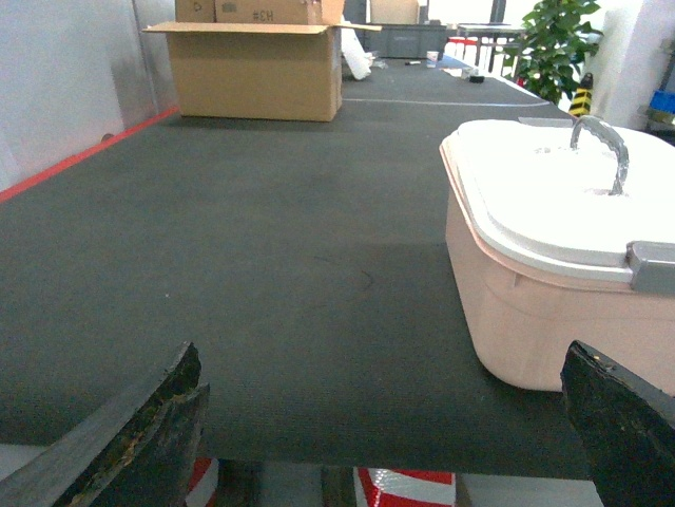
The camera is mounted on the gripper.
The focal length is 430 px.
Identify the one closer to the camera: the surface at (204, 310) or the surface at (548, 221).
the surface at (548, 221)

depth of the surface at (296, 296)
In centimetres, please. No need to be exact.
49 centimeters

Nearer to camera: the surface at (277, 348), or the surface at (529, 206)?
the surface at (529, 206)

between the surface at (475, 374) and the surface at (126, 397) which is further from camera
the surface at (475, 374)

